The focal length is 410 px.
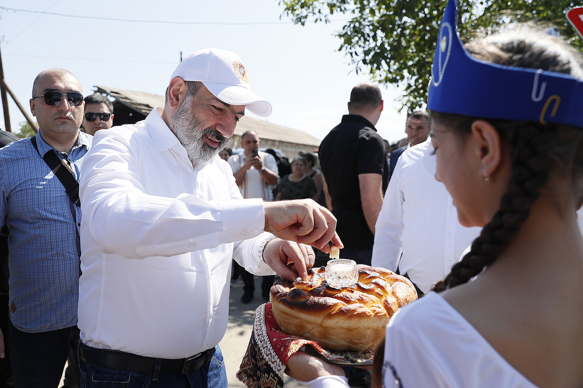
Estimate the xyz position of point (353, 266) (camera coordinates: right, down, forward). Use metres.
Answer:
(0.24, 0.29, 1.59)

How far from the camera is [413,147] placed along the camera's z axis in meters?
2.85

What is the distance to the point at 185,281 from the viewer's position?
1771 mm

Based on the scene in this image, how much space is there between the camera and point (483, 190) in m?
0.88

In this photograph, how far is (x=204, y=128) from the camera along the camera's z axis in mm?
2018

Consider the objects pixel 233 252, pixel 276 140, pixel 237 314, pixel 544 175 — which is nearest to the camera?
pixel 544 175

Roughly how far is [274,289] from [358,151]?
2506 millimetres

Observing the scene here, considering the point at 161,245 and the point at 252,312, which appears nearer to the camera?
the point at 161,245

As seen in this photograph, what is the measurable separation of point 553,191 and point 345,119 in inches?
134

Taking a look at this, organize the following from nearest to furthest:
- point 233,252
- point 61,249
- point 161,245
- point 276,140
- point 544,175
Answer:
1. point 544,175
2. point 161,245
3. point 233,252
4. point 61,249
5. point 276,140

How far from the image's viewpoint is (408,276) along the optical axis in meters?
2.77

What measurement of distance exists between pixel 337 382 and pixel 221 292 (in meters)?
0.93

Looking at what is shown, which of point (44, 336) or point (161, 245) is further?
point (44, 336)

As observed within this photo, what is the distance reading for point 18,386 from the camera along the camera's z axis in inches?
106

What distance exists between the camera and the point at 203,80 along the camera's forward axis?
1957mm

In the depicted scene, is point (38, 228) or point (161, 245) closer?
point (161, 245)

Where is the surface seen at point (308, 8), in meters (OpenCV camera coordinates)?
(0.41, -4.37, 9.60)

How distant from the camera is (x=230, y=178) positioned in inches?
95.5

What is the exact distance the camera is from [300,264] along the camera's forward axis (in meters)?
1.79

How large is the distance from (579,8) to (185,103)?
2.38m

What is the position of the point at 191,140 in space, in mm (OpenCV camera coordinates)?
(-489, -259, 1989)

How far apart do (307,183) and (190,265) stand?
17.2ft

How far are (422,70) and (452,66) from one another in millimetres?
8731
